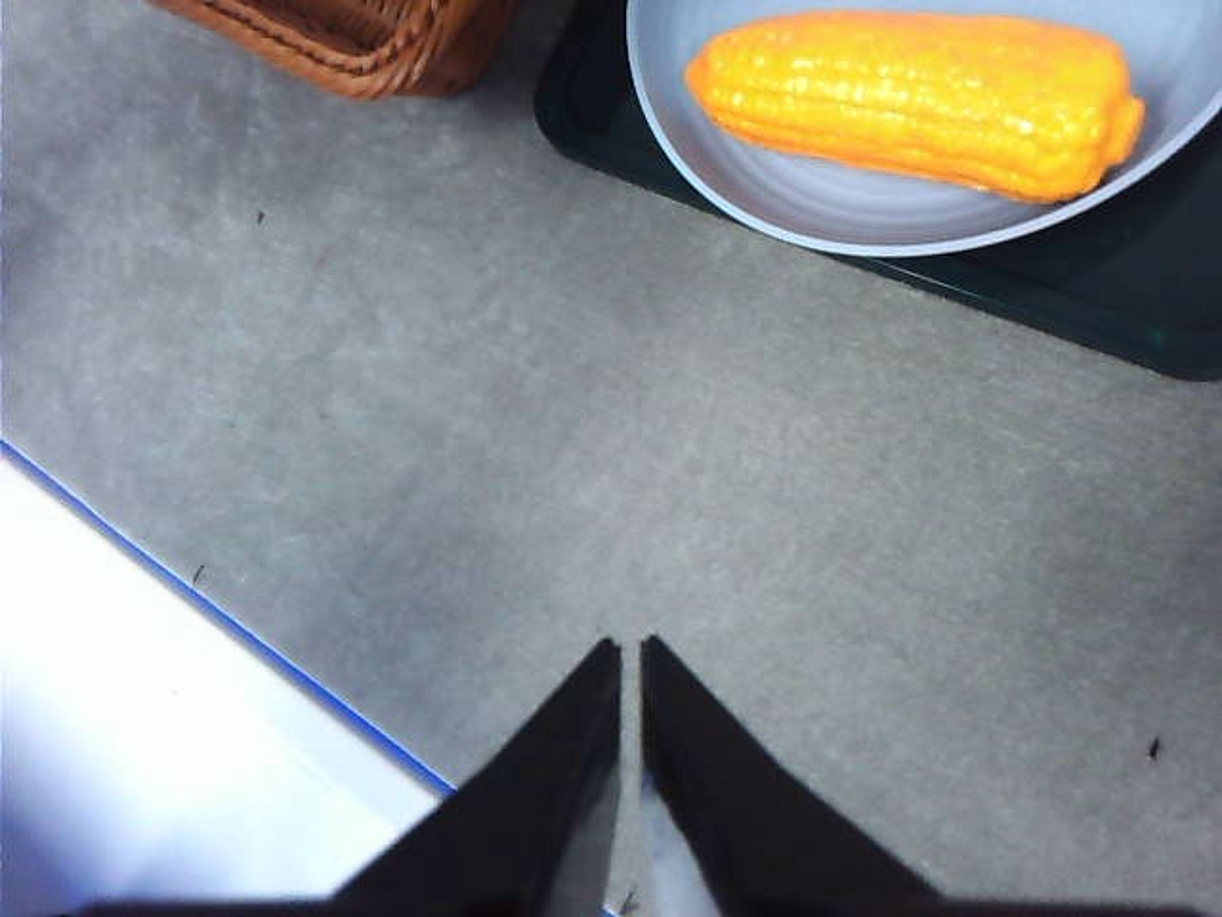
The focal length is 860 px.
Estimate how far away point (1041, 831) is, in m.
0.24
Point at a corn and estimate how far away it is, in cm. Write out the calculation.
Location: (1012, 106)
Edge pixels: (709, 44), (1139, 133)
Span in the image = √((1139 − 709)² + (133 − 44)²) = 439 px
Real span ≈ 13.1 cm
Depth = focal length × real span ÷ span in the image = 860 × 13.1 ÷ 439 = 25.7 cm
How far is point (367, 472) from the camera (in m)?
0.34
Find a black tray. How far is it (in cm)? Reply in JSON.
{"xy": [1121, 281], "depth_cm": 26.0}
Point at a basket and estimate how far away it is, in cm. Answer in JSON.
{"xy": [354, 67], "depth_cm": 30.8}
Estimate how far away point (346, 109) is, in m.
0.39
